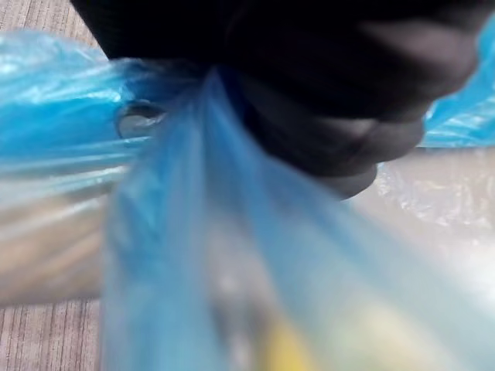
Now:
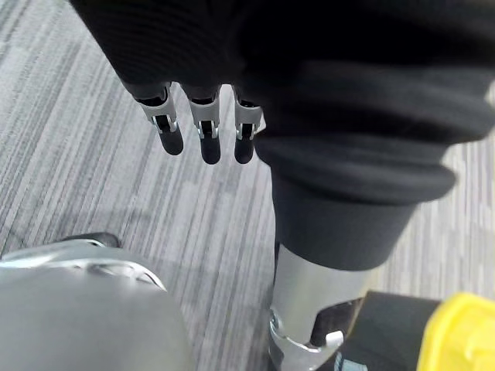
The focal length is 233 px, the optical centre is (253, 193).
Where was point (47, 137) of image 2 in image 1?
out of view
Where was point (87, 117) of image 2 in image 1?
out of view
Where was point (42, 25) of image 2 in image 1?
out of view
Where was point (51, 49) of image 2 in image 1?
out of view
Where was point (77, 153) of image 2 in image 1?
out of view
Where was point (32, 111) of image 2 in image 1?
out of view
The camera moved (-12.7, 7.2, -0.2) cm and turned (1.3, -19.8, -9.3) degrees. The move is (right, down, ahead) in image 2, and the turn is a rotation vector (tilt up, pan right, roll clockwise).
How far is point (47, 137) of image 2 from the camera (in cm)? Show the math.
Match in image 1: out of view, so can't triangulate
Estimated depth ≈ 48.3 cm
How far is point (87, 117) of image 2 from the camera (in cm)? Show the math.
Match in image 1: out of view, so can't triangulate
Estimated depth ≈ 51.2 cm
